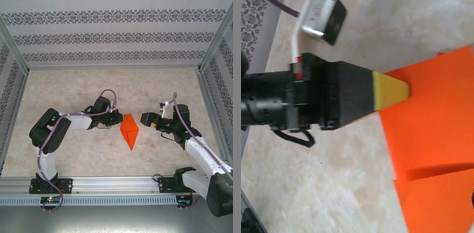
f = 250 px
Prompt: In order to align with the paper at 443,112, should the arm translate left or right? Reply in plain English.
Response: Right, no doubt.

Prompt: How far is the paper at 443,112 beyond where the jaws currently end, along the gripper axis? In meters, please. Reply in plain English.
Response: It's 0.125 metres.

